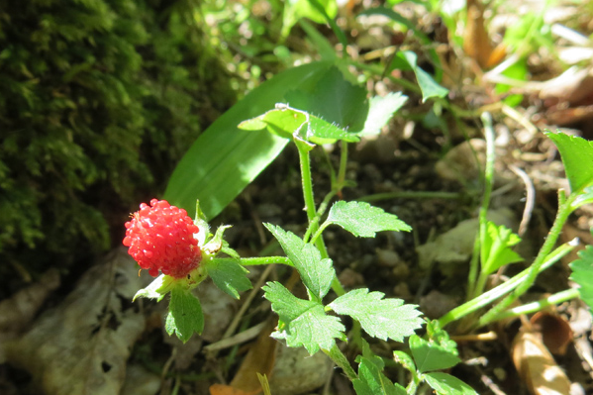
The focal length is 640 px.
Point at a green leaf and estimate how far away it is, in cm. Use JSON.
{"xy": [237, 147], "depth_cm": 13.2}
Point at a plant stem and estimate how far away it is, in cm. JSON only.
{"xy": [483, 204], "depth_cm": 13.4}
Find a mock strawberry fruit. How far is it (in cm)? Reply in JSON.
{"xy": [162, 240], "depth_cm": 9.3}
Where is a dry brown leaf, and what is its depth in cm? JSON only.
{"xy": [86, 349], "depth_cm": 13.2}
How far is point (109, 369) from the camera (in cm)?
13.0
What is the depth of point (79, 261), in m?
0.149
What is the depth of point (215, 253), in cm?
10.0
